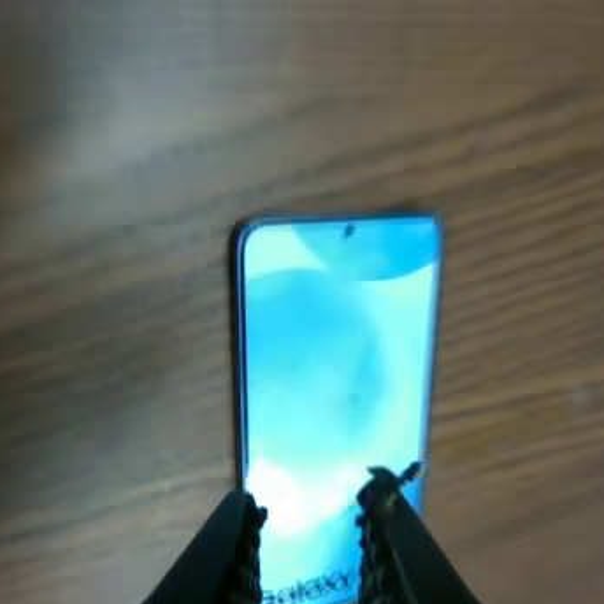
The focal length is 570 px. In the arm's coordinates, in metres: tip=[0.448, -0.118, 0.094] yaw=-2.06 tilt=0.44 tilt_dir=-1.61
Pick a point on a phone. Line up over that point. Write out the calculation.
Phone: at (336, 295)
Where the gripper would land: (169, 345)
Error right in the image ≈ 0.055 m
Error up in the image ≈ 0.013 m
Image right, in the arm's axes = (cos(yaw), sin(yaw)) = (cos(-2.06), sin(-2.06)) = (-0.470, -0.883)
Image up, in the arm's axes = (-sin(yaw), cos(yaw)) = (0.883, -0.470)
Move = error right × image right + error up × image up = 0.055 × (-0.470, -0.883) + 0.013 × (0.883, -0.470) = (-0.014, -0.055) m
Goal = tip + move = (0.448, -0.118) + (-0.014, -0.055) = (0.434, -0.173) m
Distance to move = √((-0.014)² + (-0.055)²) = 0.057 m
Already lined up (within 0.02 m)? 0.057 ≥ 0.02, so no
